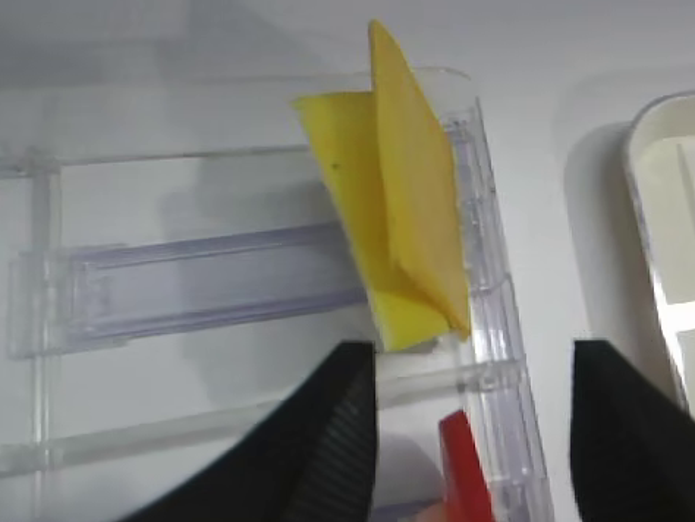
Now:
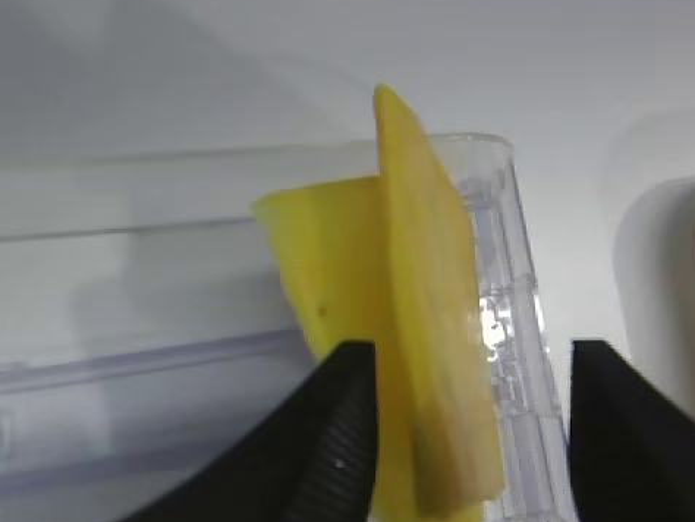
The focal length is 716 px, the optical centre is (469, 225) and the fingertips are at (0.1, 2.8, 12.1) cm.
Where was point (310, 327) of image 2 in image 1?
[327, 176]
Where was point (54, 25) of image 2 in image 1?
[148, 9]
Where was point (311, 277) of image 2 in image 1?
[328, 146]
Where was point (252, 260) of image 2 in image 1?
[288, 177]
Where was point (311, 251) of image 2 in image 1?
[328, 126]
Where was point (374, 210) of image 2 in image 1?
[369, 113]
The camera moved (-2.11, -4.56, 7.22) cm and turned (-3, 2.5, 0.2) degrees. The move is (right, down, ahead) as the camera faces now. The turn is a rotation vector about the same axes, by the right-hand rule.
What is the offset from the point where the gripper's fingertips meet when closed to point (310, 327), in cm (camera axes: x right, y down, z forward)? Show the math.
In image 1: (327, 176)
Lens distortion: small
With the camera's turn undone = (327, 176) rotated by (3, -2.5, -0.2) degrees = (293, 138)
Shift in y = 138 - 327 = -189 px
Pixels from centre = 138 - 225 = -87 px
Depth = (focal length × move down - pixels from centre × move ahead) / shift = (716 × (-4.56) - (-87) × 7.22) / (-189) = (-3264.96 - (-628.14)) / (-189) = -2636.82 / (-189) = 14.0 cm
Right of the camera = (x - centre x) × depth / focal length = (310 - 469) × 14.0 / 716 = -3.1 cm
Down from the camera = (y - centre y) × depth / focal length = (327 - 225) × 14.0 / 716 = 2.0 cm
From the fingertips = (right, down, depth) - fingertips = (-3.1, 2.0, 14.0) - (0.1, 2.8, 12.1) = (-3.2, -0.8, 1.9) cm
Is that point where the fingertips would close? no
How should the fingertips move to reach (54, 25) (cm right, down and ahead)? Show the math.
In image 1: (148, 9)
Lens distortion: small
With the camera's turn undone = (148, 9) rotated by (3, -2.5, -0.2) degrees = (103, -36)
Shift in y = -36 - 25 = -61 px
Pixels from centre = -36 - 225 = -261 px
Depth = (focal length × move down - pixels from centre × move ahead) / shift = (716 × (-4.56) - (-261) × 7.22) / (-61) = (-3264.96 - (-1884.42)) / (-61) = -1380.54 / (-61) = 22.6 cm
Right of the camera ≈ -12.9 cm
Down from the camera ≈ -6.2 cm
From the fingertips = (right, down, depth) - fingertips = (-12.9, -6.2, 22.6) - (0.1, 2.8, 12.1) = (-13.0, -9.0, 10.5) cm
Is that point where the fingertips would close? no
